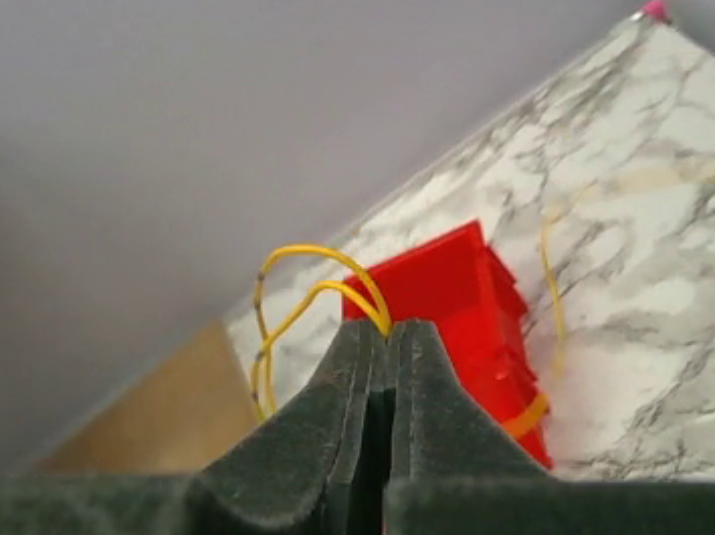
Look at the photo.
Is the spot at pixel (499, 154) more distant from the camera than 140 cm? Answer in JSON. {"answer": false}
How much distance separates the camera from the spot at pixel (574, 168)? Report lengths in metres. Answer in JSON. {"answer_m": 0.662}
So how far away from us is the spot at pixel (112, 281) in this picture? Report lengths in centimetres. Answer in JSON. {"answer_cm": 76.9}
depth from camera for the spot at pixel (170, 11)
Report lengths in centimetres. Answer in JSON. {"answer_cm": 63.8}
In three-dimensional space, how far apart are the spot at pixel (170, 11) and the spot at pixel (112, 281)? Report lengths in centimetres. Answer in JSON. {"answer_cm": 26.7}
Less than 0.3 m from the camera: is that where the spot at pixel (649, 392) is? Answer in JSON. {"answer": false}
